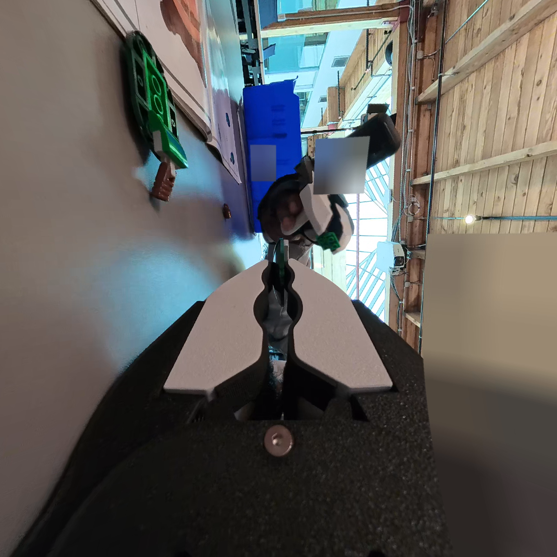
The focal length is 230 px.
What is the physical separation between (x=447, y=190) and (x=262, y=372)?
463.9cm

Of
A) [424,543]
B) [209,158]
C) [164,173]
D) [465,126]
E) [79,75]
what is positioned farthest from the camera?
[465,126]

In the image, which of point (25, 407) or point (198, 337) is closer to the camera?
point (25, 407)

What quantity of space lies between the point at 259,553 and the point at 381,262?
4.564m

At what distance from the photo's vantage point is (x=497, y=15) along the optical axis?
2.637 metres

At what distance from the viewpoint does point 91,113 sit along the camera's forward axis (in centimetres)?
6.8

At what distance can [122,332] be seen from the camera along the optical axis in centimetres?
7.3

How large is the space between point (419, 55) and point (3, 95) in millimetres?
5404

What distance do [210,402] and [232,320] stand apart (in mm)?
30

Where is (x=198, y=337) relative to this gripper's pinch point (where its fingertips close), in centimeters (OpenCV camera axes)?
(-2.7, 2.9, -6.5)

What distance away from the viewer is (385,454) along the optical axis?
0.155ft

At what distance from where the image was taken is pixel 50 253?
0.052 meters

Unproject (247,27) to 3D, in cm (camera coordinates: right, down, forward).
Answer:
(-29.7, -236.5, 220.6)

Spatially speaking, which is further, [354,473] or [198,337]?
[198,337]

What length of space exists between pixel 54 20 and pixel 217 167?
0.587ft

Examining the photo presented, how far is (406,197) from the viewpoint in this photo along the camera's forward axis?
4.091m

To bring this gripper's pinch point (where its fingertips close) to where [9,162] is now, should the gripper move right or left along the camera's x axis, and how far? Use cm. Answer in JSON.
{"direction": "left", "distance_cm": 5.3}

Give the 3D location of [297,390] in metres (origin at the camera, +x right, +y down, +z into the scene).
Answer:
(0.006, 0.036, 0.076)

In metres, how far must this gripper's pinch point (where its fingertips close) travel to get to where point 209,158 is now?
0.131

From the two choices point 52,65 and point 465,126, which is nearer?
point 52,65

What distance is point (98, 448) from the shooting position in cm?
5.2

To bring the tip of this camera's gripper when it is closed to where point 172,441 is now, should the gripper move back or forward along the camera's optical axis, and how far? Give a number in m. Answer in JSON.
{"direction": "back", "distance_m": 0.094}

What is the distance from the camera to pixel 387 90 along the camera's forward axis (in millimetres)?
4512

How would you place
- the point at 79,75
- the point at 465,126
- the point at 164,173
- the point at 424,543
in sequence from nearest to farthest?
1. the point at 424,543
2. the point at 79,75
3. the point at 164,173
4. the point at 465,126

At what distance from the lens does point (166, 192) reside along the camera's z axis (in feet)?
0.323

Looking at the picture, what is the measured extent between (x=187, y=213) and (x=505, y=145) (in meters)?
3.978

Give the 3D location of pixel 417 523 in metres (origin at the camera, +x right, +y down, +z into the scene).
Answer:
(0.023, 0.041, 0.039)
